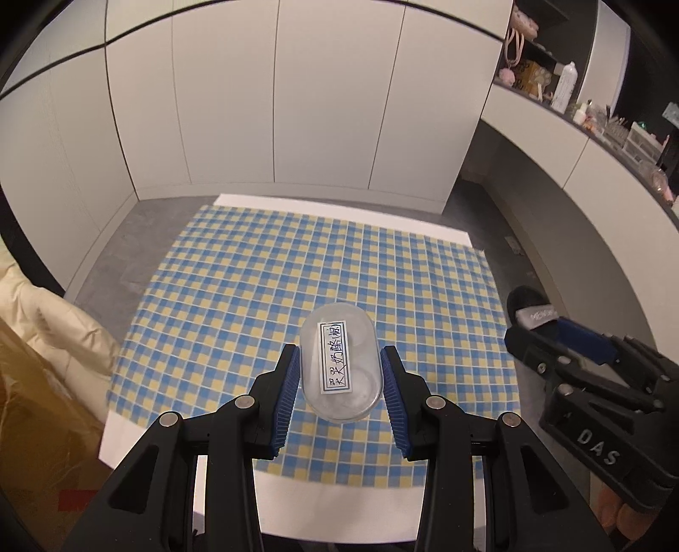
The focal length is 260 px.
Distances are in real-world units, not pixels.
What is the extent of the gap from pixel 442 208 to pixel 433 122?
0.507 metres

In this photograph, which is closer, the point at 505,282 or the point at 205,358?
the point at 205,358

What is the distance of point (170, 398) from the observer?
0.820ft

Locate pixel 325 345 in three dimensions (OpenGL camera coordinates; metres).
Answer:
(-0.005, -0.027, -0.117)

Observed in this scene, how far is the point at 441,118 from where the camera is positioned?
900mm

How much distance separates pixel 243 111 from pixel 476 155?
1.580 m

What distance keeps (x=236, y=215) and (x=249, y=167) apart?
823 millimetres

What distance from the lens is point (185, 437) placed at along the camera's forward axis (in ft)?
0.197

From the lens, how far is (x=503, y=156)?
4.643 ft

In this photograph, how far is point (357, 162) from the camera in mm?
1115

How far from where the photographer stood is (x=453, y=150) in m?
1.025

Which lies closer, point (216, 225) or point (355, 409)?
point (355, 409)

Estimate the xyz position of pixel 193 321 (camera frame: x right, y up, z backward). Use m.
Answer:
(-0.198, -0.048, -0.318)

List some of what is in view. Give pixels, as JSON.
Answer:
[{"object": "clear oval plastic case", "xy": [339, 361]}, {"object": "cream cushion", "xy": [51, 322]}, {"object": "brown cardboard box", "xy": [34, 424]}]

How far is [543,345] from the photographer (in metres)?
0.103

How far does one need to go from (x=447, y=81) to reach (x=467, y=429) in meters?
1.203

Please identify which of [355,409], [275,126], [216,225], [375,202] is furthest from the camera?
[375,202]

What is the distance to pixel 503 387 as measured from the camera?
30.4 cm
